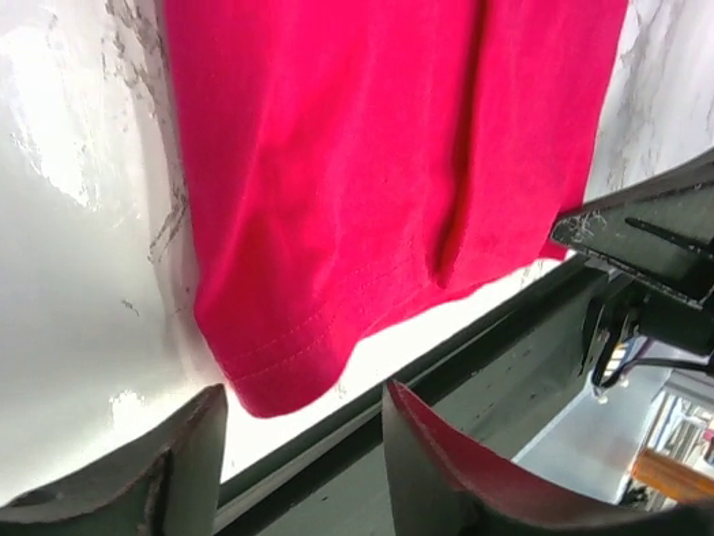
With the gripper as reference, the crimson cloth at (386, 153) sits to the right.
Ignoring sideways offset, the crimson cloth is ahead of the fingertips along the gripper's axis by sixty-nine millimetres.
